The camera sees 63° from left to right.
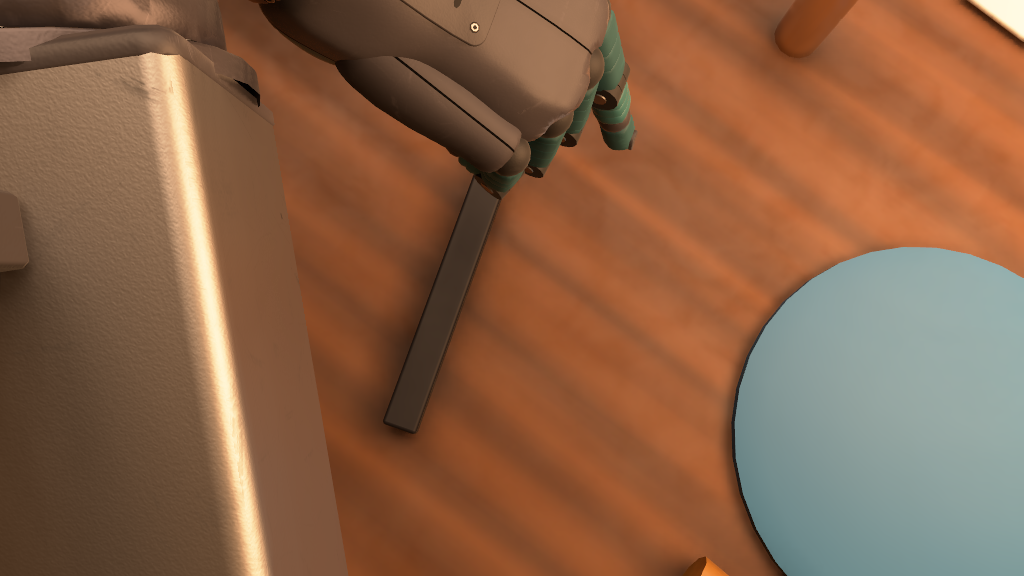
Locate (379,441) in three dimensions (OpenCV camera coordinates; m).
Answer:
(-0.069, 0.080, 0.434)

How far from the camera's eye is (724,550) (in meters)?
0.430

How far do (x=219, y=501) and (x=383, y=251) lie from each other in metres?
0.321

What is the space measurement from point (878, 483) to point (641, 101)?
0.785 ft

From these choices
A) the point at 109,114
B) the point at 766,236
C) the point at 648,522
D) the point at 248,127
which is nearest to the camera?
the point at 109,114

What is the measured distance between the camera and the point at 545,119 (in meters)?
0.272

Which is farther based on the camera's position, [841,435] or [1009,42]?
[1009,42]

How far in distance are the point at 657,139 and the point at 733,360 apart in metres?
0.129

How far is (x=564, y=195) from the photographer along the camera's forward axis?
1.506 feet

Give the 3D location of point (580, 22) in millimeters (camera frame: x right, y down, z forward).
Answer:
(22, -87, 273)

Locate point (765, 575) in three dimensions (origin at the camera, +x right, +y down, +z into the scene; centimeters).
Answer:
(13.0, 14.7, 42.8)

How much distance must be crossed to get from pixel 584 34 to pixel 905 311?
0.270m

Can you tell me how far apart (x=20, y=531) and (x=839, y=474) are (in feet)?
1.278

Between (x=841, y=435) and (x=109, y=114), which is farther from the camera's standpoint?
(x=841, y=435)

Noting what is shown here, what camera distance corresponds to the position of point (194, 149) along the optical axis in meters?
0.137

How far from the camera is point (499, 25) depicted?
25.6 cm

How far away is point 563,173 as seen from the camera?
461mm

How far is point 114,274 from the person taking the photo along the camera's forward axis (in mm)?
133

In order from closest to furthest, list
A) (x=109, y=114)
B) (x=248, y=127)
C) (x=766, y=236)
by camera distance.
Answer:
(x=109, y=114)
(x=248, y=127)
(x=766, y=236)

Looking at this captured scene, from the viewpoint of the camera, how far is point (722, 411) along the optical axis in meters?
0.442

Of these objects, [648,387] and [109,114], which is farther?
[648,387]

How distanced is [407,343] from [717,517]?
0.608ft

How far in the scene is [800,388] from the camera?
43.6cm
